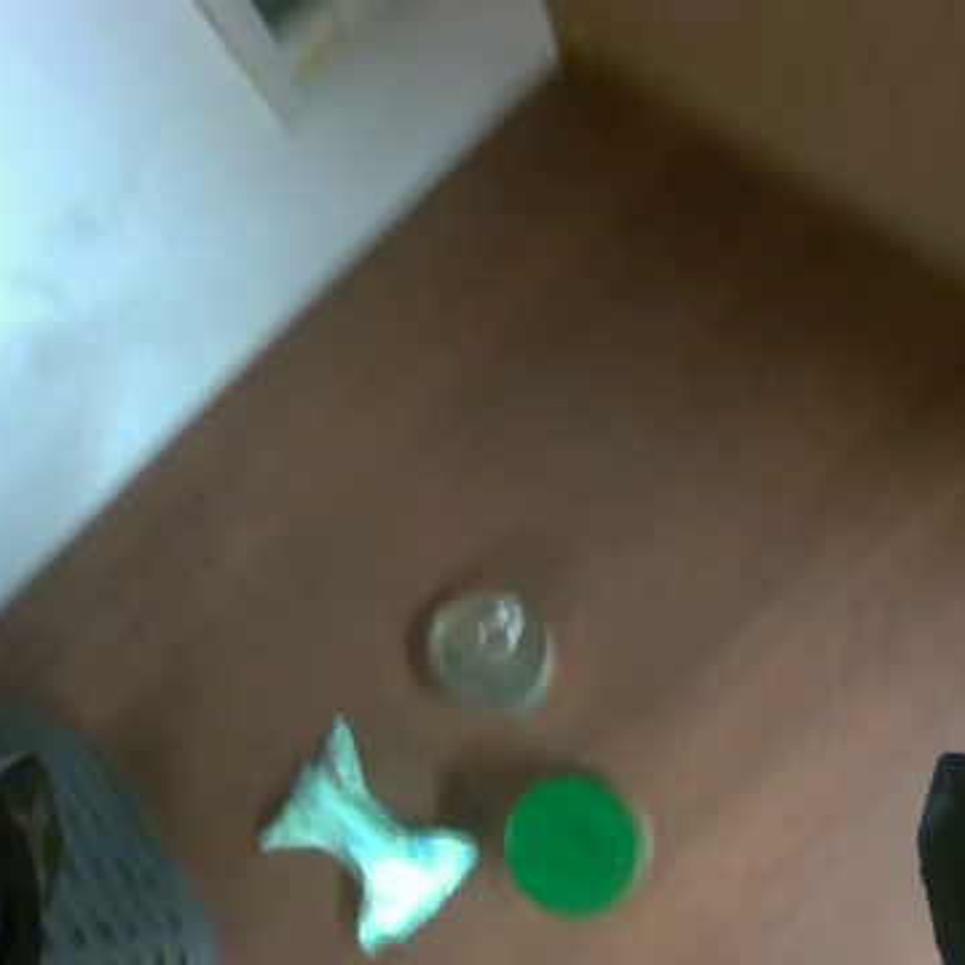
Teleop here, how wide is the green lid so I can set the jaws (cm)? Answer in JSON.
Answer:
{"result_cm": 6.6}
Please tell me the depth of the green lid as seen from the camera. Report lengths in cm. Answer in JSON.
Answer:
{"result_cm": 43.7}
